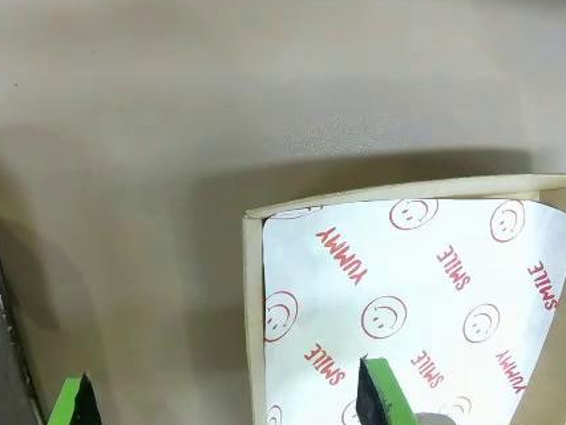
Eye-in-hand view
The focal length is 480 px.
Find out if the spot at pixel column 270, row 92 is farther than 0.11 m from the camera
Yes.
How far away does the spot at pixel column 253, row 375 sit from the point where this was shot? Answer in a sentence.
From where the picture was taken, the spot at pixel column 253, row 375 is about 0.149 m away.
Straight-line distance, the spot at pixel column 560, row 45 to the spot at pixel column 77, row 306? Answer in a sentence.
The spot at pixel column 77, row 306 lies at a distance from the spot at pixel column 560, row 45 of about 0.206 m.
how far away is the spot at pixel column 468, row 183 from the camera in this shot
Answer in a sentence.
Relative to the camera, the spot at pixel column 468, row 183 sits at a depth of 0.149 m.
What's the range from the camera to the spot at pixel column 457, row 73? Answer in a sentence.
The camera is separated from the spot at pixel column 457, row 73 by 0.157 m.
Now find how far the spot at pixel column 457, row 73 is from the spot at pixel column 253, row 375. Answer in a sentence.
Going straight from the spot at pixel column 253, row 375 to the spot at pixel column 457, row 73 covers 0.123 m.
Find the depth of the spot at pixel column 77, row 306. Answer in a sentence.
The depth of the spot at pixel column 77, row 306 is 0.153 m.
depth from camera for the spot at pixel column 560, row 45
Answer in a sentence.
In this image, the depth of the spot at pixel column 560, row 45 is roughly 0.161 m.
